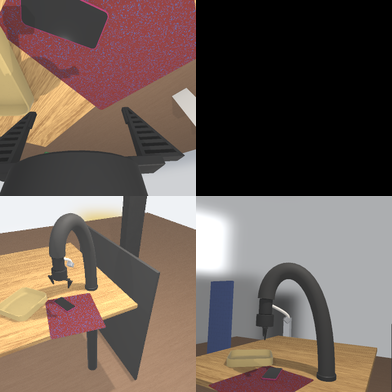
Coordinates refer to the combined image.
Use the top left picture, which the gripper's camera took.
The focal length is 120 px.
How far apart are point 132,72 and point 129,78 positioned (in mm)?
19

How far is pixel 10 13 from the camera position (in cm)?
18.8

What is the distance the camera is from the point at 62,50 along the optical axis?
0.24m

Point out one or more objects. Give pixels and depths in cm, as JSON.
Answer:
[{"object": "phone", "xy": [66, 20], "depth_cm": 19.8}]

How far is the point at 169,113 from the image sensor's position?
2.10 metres

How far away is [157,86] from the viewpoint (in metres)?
1.62

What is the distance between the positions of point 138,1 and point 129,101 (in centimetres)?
165.1

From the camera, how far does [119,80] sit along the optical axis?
1.028 feet

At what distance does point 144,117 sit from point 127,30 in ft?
6.83

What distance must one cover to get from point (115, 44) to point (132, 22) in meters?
0.05

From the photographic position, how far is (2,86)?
0.29 metres

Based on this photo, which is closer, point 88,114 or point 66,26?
point 66,26

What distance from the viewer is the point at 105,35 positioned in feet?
0.76

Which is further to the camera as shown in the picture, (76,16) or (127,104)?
(127,104)

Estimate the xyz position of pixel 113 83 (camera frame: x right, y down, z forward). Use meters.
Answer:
(0.042, -0.040, 0.320)

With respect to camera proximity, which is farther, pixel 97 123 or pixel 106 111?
pixel 97 123

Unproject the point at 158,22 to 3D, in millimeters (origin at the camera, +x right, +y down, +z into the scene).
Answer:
(113, -143, 226)

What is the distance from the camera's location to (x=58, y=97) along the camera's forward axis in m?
0.34
